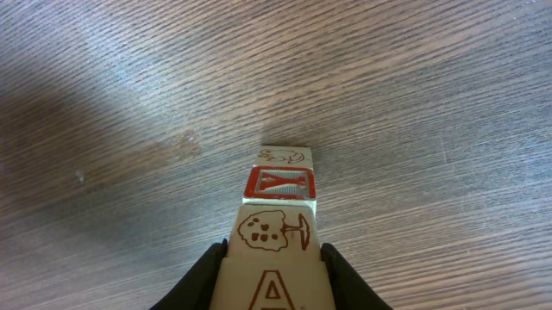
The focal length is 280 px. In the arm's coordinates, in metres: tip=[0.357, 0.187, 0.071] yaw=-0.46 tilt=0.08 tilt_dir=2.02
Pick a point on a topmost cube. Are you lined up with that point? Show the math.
Topmost cube: at (272, 288)
Spot straight below the gripper: (283, 162)
Offset right in the picture ≈ 0.002 m
Offset up in the picture ≈ 0.010 m, after correcting for the viewing angle (in raw pixels, the point is below the landing spot)
Picture right, in the arm's axes = (cos(yaw), sin(yaw)) = (cos(-0.46), sin(-0.46)) = (0.896, -0.444)
Picture up, in the arm's axes = (-sin(yaw), cos(yaw)) = (0.444, 0.896)
Move = offset right * picture right + offset up * picture up = 0.002 * (0.896, -0.444) + 0.010 * (0.444, 0.896) = (0.006, 0.008) m
Goal = tip + move = (0.357, 0.187) + (0.006, 0.008) = (0.363, 0.195) m
Distance to move = sqrt(0.006^2 + 0.008^2) = 0.010 m
Lined up (within 0.02 m)? 0.010 < 0.02, so yes
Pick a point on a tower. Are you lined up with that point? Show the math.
Tower: at (280, 182)
Spot straight below the gripper: (283, 162)
Offset right in the picture ≈ 0.001 m
Offset up in the picture ≈ 0.011 m, after correcting for the viewing angle (in raw pixels, the point is below the landing spot)
Picture right, in the arm's axes = (cos(yaw), sin(yaw)) = (cos(-0.46), sin(-0.46)) = (0.896, -0.444)
Picture up, in the arm's axes = (-sin(yaw), cos(yaw)) = (0.444, 0.896)
Move = offset right * picture right + offset up * picture up = 0.001 * (0.896, -0.444) + 0.011 * (0.444, 0.896) = (0.006, 0.009) m
Goal = tip + move = (0.357, 0.187) + (0.006, 0.009) = (0.363, 0.196) m
Distance to move = sqrt(0.006^2 + 0.009^2) = 0.011 m
Lined up (within 0.02 m)? 0.011 < 0.02, so yes
